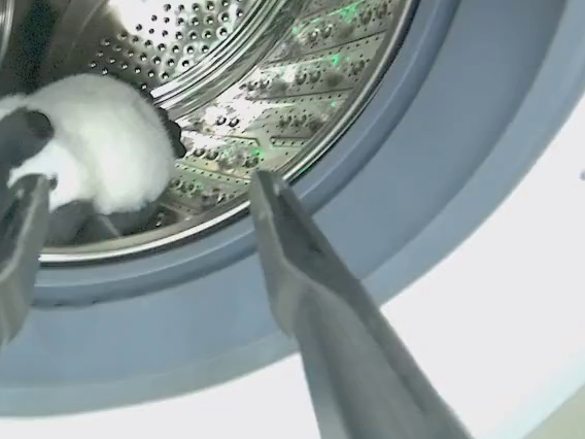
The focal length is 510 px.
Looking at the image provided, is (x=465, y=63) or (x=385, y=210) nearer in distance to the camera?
(x=465, y=63)

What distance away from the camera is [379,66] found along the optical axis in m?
0.245

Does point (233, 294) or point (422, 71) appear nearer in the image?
point (422, 71)

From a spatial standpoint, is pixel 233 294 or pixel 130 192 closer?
pixel 233 294

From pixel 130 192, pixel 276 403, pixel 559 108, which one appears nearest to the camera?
pixel 559 108

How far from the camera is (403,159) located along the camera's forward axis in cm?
23.1

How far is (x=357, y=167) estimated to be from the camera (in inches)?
9.93

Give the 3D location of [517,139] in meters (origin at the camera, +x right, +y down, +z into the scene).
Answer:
(0.080, -0.030, 0.204)

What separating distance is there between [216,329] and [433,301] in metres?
0.105

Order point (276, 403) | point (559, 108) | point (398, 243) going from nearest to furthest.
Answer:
point (559, 108), point (398, 243), point (276, 403)

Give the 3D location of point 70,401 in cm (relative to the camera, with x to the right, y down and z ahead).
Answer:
(-10.4, 8.8, 23.0)

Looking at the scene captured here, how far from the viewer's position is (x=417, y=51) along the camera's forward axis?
0.221 metres

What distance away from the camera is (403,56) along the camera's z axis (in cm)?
22.8

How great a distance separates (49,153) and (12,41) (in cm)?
23.2

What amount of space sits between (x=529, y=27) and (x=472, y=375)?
0.612 ft

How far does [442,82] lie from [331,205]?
0.251 feet

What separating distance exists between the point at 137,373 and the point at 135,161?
20.1cm

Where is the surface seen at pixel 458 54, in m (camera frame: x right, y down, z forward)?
(0.062, -0.064, 0.206)

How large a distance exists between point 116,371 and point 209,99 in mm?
376

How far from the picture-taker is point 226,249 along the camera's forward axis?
27.6 cm

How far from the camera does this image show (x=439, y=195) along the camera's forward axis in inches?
8.64

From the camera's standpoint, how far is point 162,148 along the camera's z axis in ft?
1.388

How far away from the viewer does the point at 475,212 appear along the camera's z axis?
0.229 m
